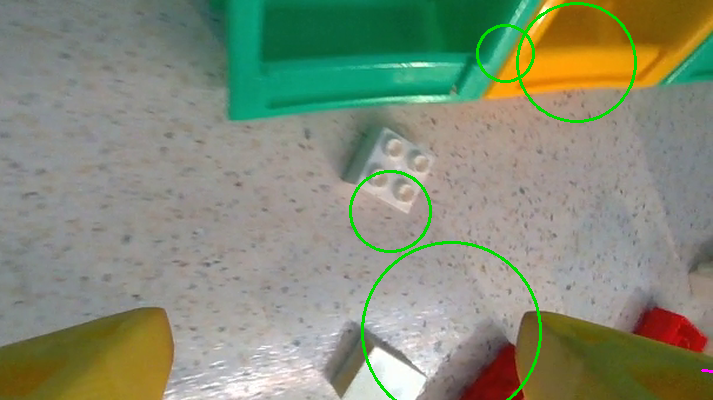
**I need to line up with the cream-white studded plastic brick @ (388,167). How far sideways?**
About 2.2 cm right, I think.

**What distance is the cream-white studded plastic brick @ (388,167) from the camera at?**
22.1 cm or so.

